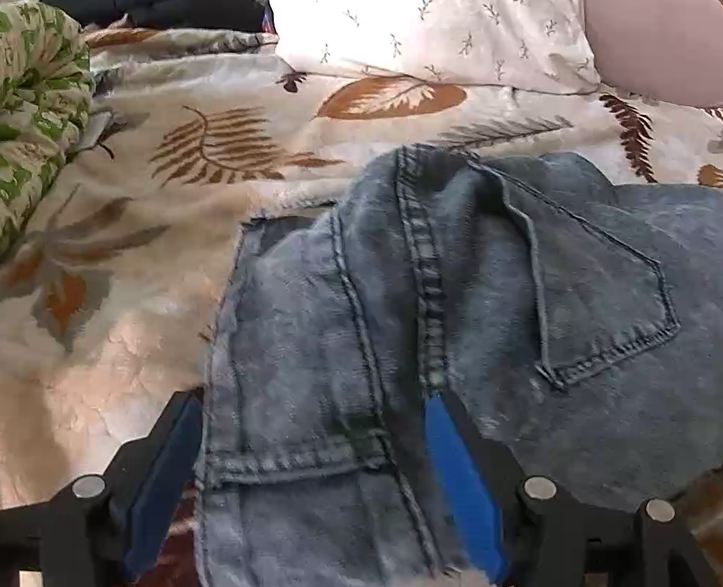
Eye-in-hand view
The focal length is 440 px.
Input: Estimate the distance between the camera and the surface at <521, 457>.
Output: The surface at <521, 457> has a depth from the camera of 141 millimeters.
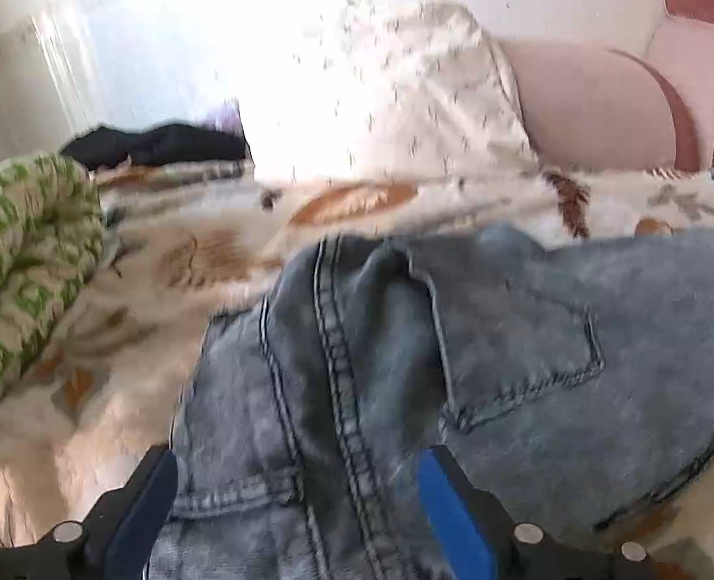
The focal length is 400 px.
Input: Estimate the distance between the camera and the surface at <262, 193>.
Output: The surface at <262, 193> has a depth from the camera of 512 millimeters.
